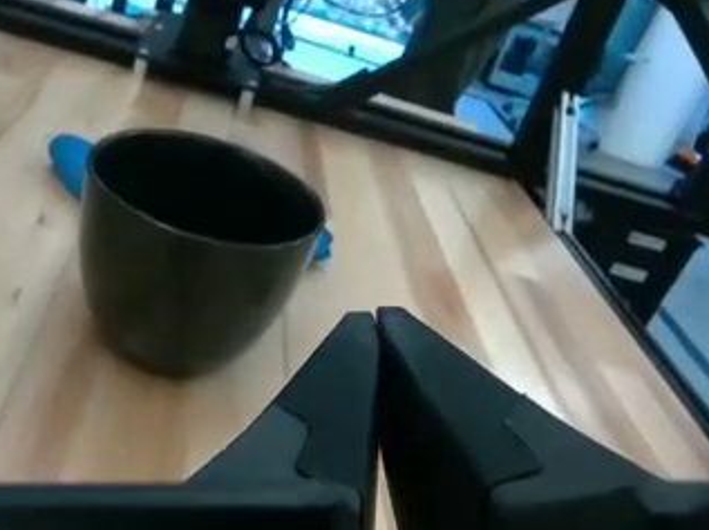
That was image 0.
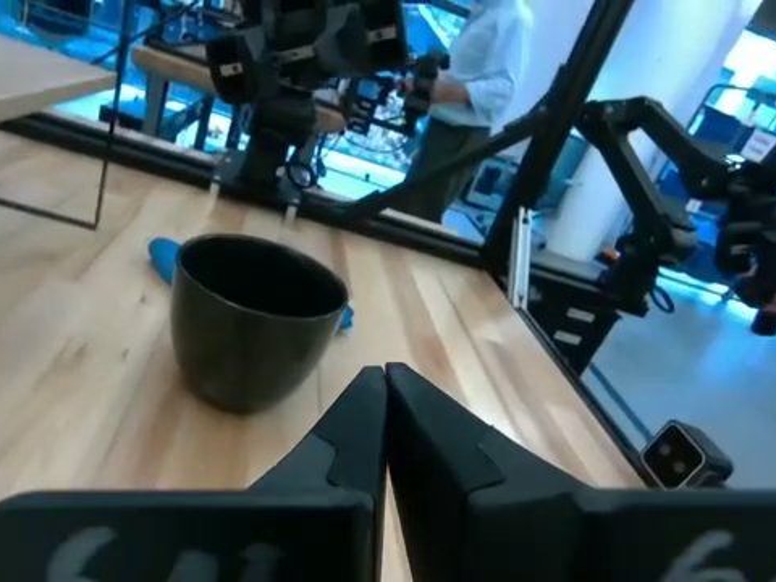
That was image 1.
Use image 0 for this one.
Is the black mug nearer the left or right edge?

left

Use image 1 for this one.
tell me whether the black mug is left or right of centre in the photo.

left

